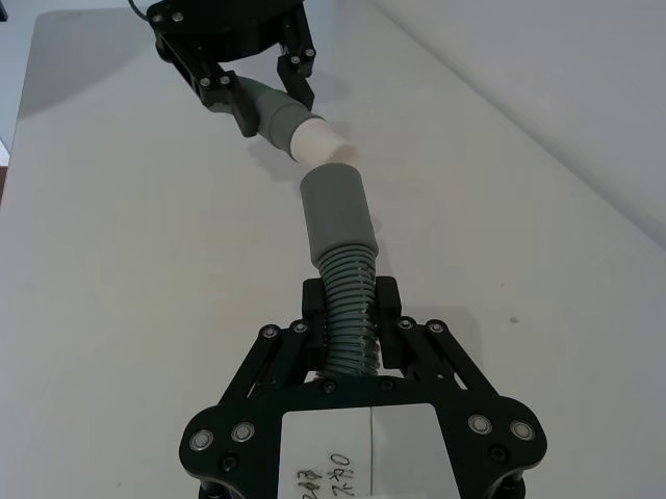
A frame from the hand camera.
The distance from the camera to the surface at (x=519, y=294) is 27.3cm.
From the viewpoint of this photo, the surface at (x=581, y=164) is 36.2cm away.
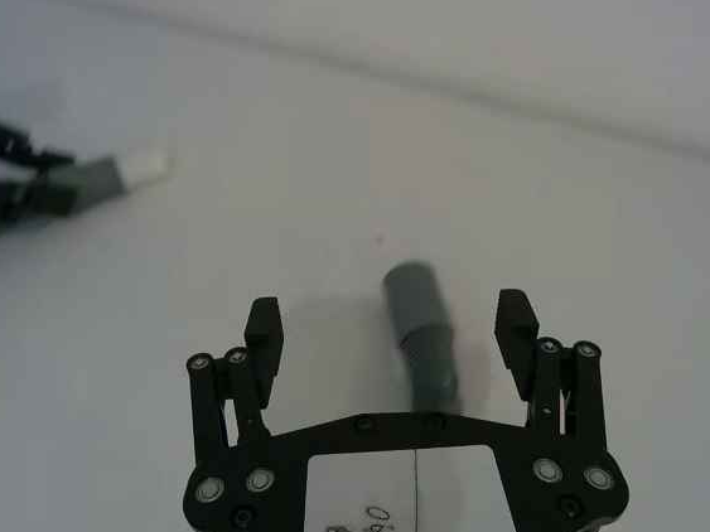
The distance from the camera to the surface at (x=194, y=248) is 27.7cm.
From the viewpoint of this photo, the surface at (x=602, y=506) is 9.8cm away.
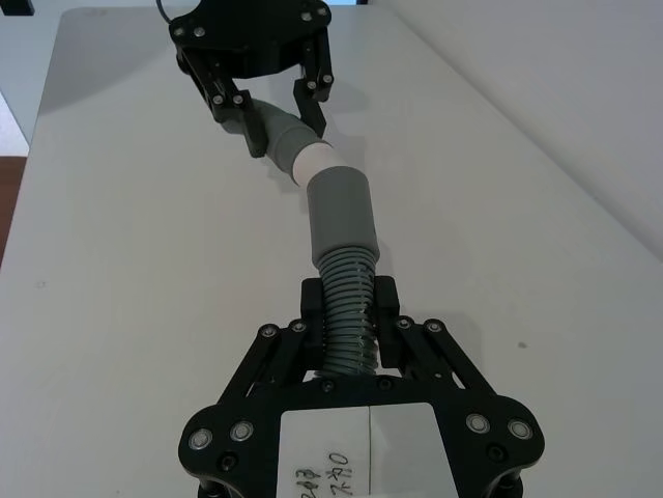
The distance from the camera to the surface at (x=449, y=119) is 43.4cm.
From the viewpoint of this photo, the surface at (x=212, y=229) is 30.5cm away.
